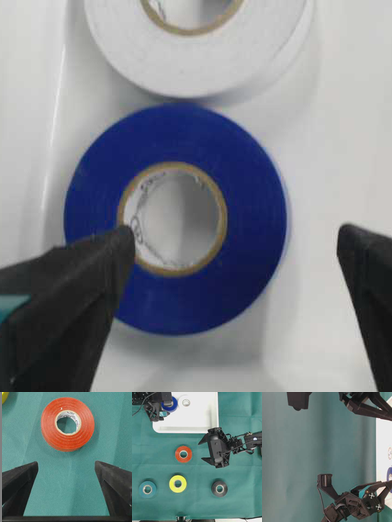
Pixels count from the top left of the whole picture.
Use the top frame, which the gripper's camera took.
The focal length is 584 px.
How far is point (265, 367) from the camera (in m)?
0.199
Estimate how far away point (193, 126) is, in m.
0.190
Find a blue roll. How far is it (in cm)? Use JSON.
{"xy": [249, 211], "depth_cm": 18.7}
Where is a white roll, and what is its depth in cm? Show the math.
Pixel: (204, 73)
Endpoints: (99, 49), (300, 49)
Span in pixels = 300 − 99 = 201 px
True span ≈ 6.6 cm
Distance = focal length × true span ÷ span in pixels = 584 × 6.6 ÷ 201 = 19.2 cm
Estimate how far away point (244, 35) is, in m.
0.181
